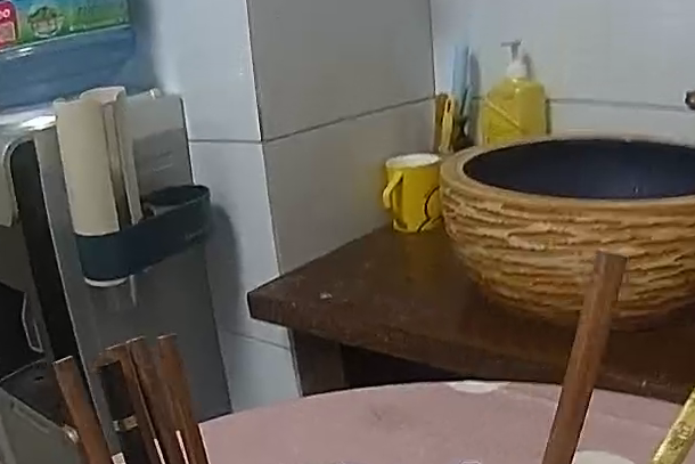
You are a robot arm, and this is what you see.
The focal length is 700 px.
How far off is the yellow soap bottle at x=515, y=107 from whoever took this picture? Estimated at 101.4cm.
